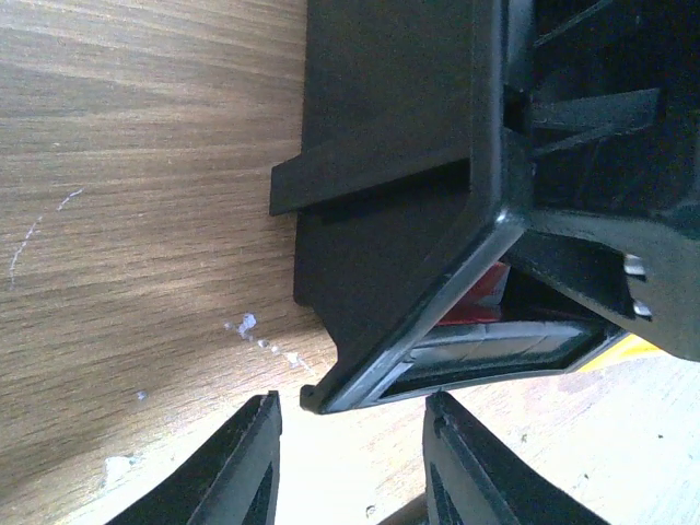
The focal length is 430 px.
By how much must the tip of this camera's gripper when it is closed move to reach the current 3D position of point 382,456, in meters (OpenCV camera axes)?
(0.011, 0.031, 0.052)

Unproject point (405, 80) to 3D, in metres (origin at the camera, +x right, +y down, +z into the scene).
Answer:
(0.011, -0.037, 0.084)

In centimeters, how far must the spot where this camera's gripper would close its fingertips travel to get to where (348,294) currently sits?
2.8

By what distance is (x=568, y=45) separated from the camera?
0.102m

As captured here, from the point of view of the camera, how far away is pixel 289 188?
0.374 ft

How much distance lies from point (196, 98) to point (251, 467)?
9.3 centimetres

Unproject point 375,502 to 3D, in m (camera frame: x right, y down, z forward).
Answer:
(0.009, 0.080, 0.145)

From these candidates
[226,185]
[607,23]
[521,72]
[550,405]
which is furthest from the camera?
[550,405]

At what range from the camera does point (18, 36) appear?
0.092 m

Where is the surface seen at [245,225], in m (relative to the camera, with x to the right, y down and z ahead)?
(-0.029, -0.012, 0.121)

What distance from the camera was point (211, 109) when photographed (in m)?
0.117

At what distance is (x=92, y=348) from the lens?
98 mm

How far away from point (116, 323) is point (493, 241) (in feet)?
0.284

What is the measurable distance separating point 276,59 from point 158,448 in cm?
11.3

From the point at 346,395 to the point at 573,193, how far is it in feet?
0.199

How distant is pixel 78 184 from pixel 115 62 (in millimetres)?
32

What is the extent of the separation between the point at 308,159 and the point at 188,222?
3.6 cm

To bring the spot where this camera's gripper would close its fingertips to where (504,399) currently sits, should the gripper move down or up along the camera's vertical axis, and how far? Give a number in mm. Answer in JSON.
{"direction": "down", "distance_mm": 25}

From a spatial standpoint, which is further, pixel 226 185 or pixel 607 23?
pixel 226 185

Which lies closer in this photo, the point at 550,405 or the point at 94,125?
the point at 94,125

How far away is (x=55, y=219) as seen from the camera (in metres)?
0.094

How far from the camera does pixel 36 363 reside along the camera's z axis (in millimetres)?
91

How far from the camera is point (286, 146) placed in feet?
0.427

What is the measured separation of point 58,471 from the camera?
0.093 meters

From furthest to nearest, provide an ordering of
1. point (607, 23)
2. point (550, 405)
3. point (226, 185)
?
point (550, 405)
point (226, 185)
point (607, 23)

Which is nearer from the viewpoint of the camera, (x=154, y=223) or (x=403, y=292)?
(x=403, y=292)

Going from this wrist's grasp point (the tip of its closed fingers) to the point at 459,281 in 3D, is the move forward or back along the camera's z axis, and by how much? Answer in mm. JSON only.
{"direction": "back", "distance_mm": 23}
